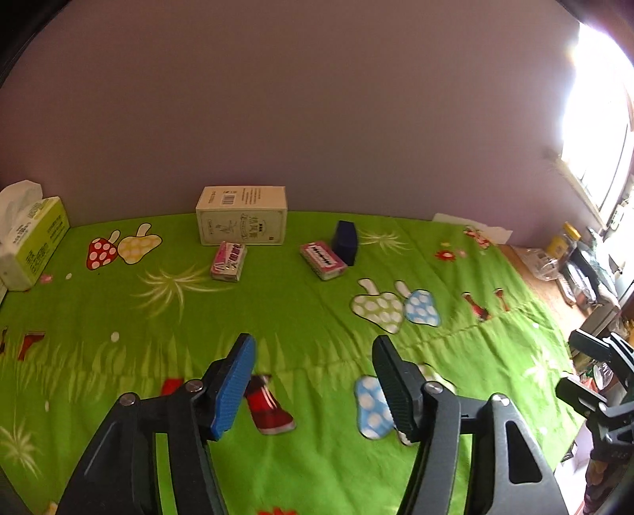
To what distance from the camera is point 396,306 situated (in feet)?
0.778

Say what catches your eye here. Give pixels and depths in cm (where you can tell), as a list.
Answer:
- green mushroom-print cloth (277, 317): 20.8 cm
- tissue box (32, 242)
- cream carton (242, 216): 23.9 cm
- dark blue box (346, 242): 25.6 cm

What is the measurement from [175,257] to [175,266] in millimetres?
14

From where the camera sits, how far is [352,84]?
219 millimetres

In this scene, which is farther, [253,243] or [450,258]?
[450,258]

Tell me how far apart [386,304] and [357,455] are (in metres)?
0.148

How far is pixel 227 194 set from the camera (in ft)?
0.810

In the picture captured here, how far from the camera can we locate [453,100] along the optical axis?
0.238 meters

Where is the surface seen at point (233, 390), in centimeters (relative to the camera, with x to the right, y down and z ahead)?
(-3.1, 4.5, 8.4)

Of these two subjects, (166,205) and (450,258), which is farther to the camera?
(450,258)

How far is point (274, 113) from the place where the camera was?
0.761 feet

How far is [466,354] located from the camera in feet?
0.669

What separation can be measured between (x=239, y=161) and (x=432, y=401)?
29.6cm

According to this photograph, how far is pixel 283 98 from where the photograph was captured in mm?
221

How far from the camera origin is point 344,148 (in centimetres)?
27.9

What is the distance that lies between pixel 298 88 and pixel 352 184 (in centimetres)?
15.1

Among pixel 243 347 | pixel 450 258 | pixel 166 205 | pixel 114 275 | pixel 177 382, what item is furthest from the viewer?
pixel 450 258

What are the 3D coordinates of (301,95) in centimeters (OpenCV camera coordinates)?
(-1.3, -20.1, 22.2)
